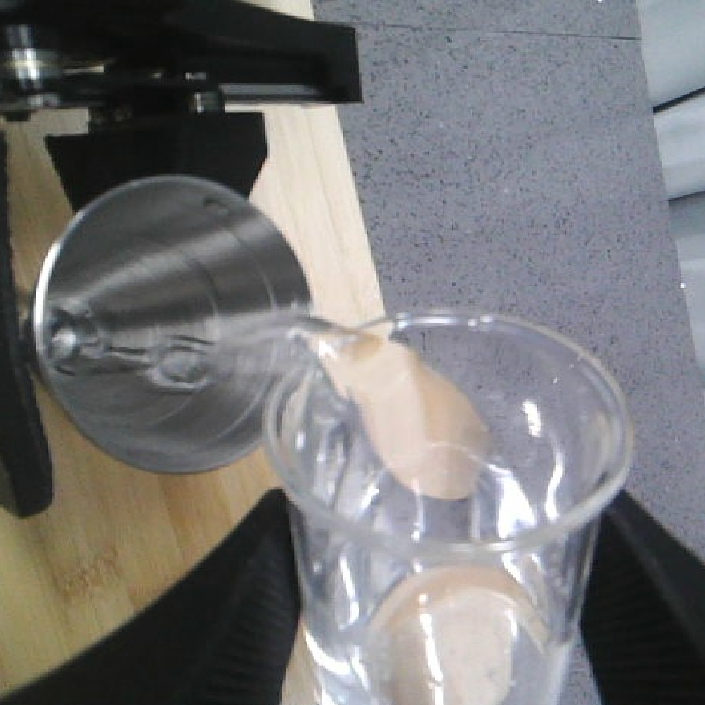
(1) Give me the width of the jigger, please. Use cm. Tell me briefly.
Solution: Around 4.1 cm across.
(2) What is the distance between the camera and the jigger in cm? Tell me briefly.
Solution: 12.5 cm or so.
